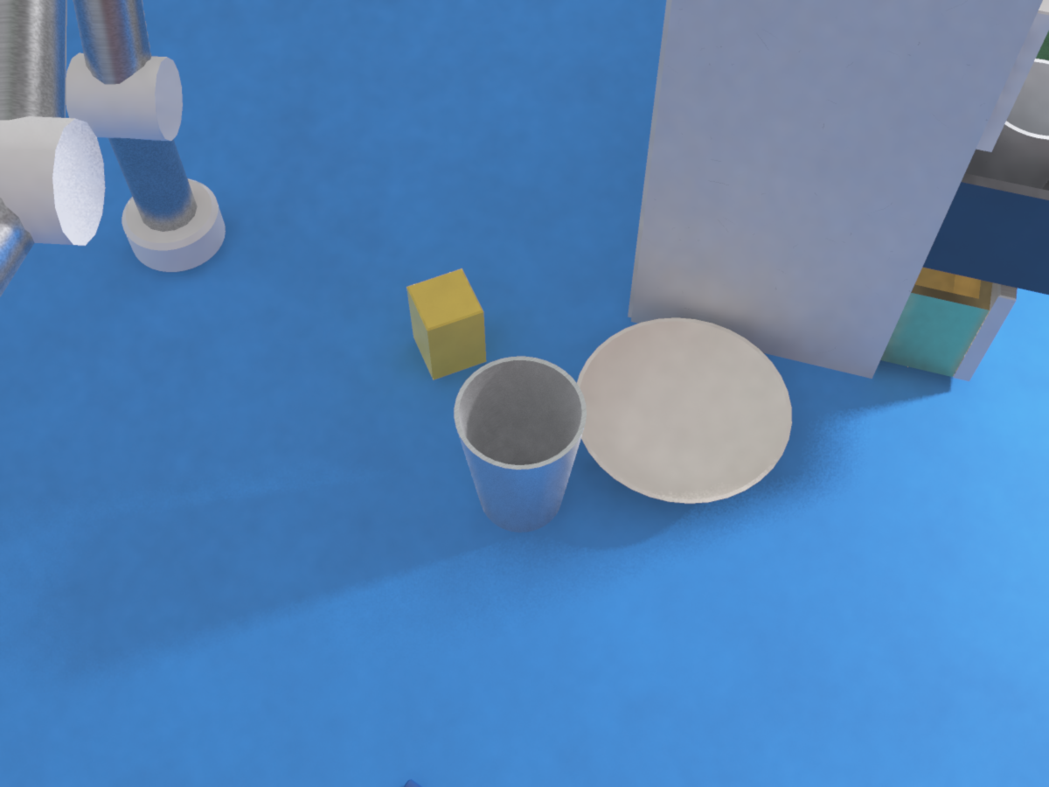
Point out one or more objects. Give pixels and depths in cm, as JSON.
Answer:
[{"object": "cup", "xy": [520, 432], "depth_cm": 83.1}, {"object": "bowl", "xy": [684, 410], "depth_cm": 87.9}]

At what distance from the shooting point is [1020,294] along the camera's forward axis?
94.1cm

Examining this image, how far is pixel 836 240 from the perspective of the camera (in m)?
0.787

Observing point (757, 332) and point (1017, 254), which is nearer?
point (1017, 254)

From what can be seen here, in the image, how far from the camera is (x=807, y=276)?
0.825m

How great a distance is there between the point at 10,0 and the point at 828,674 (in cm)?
61.3

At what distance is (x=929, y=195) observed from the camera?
2.398ft

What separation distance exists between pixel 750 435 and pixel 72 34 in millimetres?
731

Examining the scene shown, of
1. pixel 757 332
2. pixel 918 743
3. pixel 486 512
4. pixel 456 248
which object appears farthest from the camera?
pixel 456 248

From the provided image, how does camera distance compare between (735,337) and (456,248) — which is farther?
(456,248)

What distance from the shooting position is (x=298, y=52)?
1.091 m

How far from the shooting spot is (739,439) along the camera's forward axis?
2.835 feet

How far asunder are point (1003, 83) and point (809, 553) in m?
0.336

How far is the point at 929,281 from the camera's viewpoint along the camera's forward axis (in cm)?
93.5

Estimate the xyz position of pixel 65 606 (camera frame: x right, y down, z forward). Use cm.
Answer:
(-31.0, 14.4, 80.2)

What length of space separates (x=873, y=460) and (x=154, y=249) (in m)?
0.570

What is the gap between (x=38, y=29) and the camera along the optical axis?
1.813ft

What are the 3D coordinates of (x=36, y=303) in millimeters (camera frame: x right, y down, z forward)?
(-386, -71, 938)
